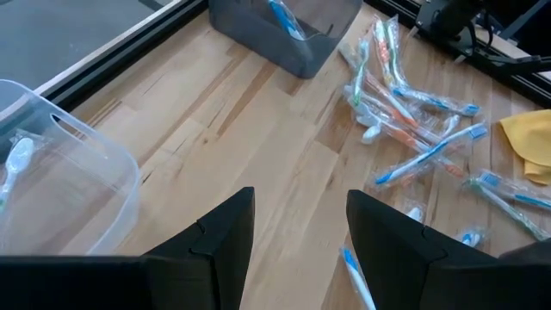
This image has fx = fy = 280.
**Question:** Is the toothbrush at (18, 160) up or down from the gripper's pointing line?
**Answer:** down

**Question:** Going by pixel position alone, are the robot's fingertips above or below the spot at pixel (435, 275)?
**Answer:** above

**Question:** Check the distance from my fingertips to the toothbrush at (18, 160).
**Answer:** 24.7 cm

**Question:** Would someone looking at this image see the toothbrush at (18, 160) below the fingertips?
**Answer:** no

